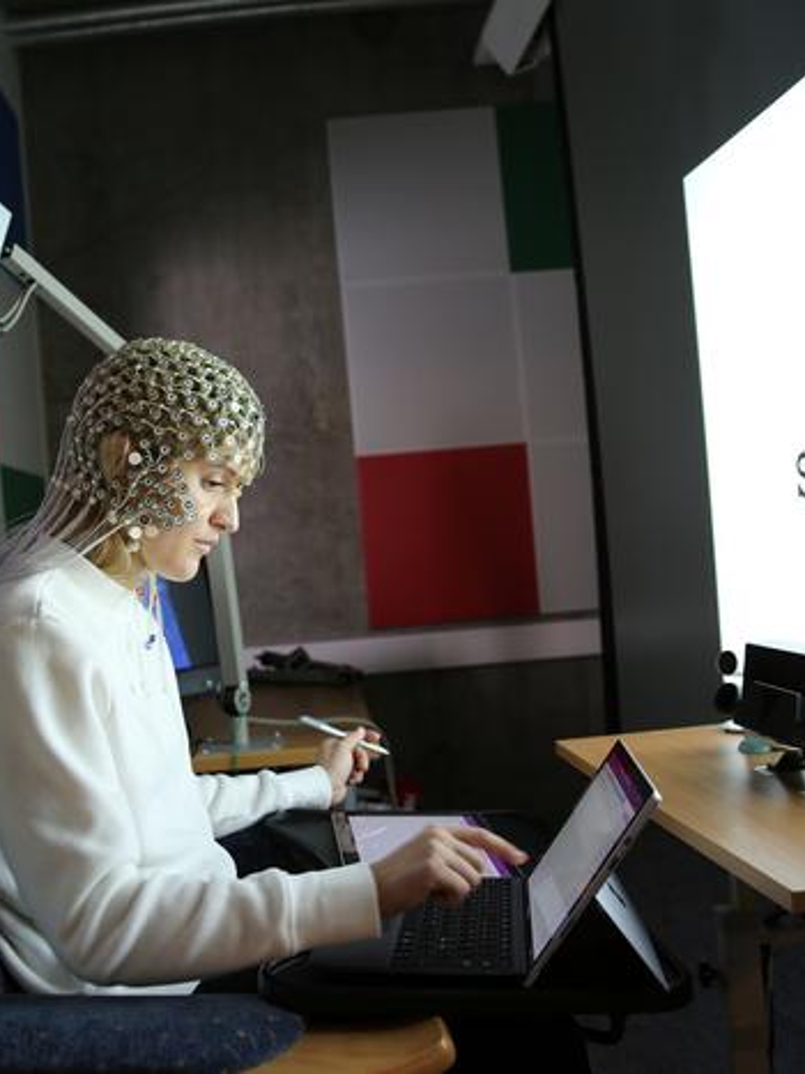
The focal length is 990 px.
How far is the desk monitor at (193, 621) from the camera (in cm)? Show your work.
Edges: (184, 583), (198, 694)
Physical size ≈ 29.4 cm
Size in the image = √((198 − 184)² + (694 − 583)²) = 112 px
Distance = focal length × physical size ÷ size in the image = 990 × 29.4 ÷ 112 = 259.9 cm
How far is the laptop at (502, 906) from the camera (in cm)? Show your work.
Edges: (325, 970), (635, 755)
Physical size ≈ 38.8 cm
Size in the image = √((635 − 325)² + (970 − 755)²) = 377 px
Distance = focal length × physical size ÷ size in the image = 990 × 38.8 ÷ 377 = 101.9 cm
